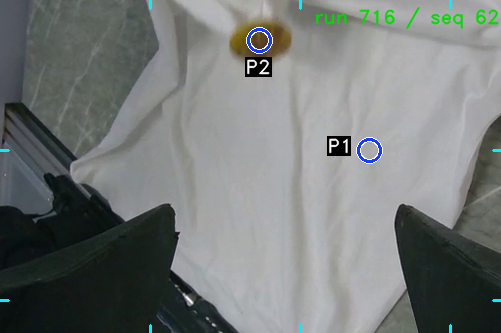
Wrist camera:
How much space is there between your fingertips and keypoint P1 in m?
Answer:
About 0.178 meters.
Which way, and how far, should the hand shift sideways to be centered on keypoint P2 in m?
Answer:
Roughly 0.025 meters to the left for keypoint P2.
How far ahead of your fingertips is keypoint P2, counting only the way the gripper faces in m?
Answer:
Close to 0.167 meters.
